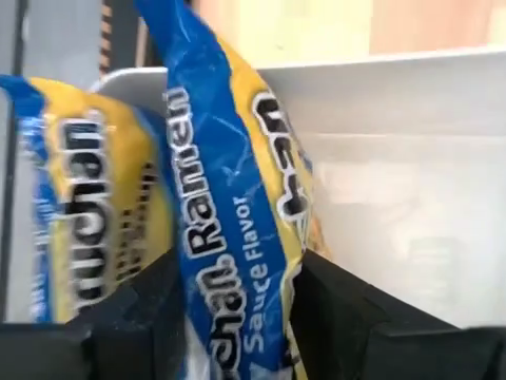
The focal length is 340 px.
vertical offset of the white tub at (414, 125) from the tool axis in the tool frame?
Up 33 mm
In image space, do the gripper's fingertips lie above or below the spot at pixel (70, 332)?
Above
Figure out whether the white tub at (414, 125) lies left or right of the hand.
Right
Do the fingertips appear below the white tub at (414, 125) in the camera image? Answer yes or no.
Yes
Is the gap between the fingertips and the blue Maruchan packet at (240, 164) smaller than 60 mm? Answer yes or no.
Yes
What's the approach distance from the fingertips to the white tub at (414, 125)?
~52 mm
